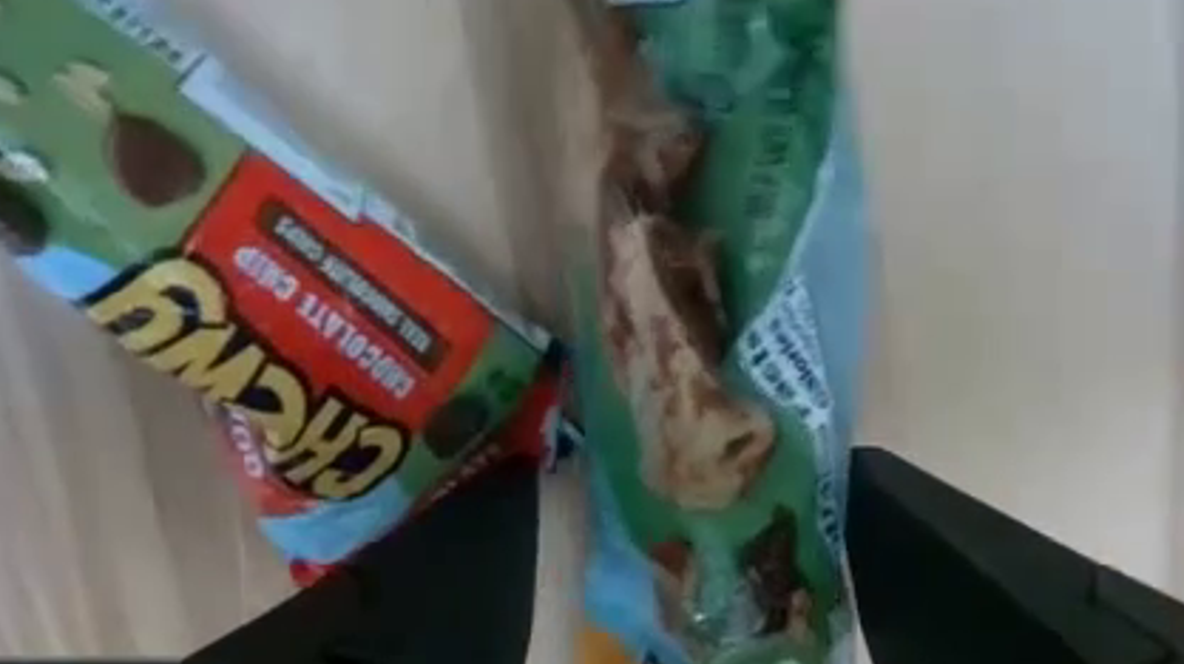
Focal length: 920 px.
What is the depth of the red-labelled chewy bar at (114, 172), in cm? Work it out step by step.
True size: about 2.7 cm
Edges: (26, 273), (214, 61)
Apparent size = sqrt((214 - 26)^2 + (273 - 61)^2) = 283 px
Depth = focal length * true size / apparent size = 920 * 2.7 / 283 = 8.8 cm
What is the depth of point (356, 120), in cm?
10.1
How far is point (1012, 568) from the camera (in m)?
0.073
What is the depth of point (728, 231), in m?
0.087
